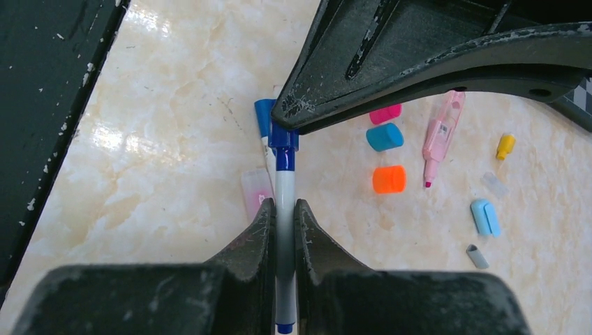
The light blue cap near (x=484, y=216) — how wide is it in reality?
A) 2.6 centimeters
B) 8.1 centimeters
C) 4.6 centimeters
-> A
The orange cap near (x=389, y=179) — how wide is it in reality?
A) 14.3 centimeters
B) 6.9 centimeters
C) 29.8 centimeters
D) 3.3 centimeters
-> D
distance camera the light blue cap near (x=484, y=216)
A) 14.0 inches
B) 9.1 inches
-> A
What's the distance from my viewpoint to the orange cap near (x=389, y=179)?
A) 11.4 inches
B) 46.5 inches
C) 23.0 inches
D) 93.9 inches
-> A
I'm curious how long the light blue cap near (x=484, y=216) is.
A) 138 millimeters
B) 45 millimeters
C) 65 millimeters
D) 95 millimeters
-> B
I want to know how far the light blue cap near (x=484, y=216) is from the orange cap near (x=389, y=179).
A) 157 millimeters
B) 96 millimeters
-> A
